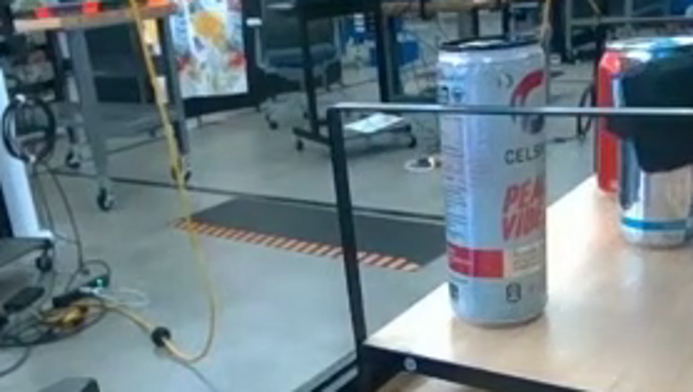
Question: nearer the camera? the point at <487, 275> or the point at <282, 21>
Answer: point at <487, 275>

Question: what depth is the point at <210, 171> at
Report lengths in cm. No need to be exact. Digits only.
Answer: 479

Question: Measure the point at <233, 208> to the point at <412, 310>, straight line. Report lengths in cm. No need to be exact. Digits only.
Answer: 350

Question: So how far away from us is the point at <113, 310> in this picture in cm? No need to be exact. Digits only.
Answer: 277

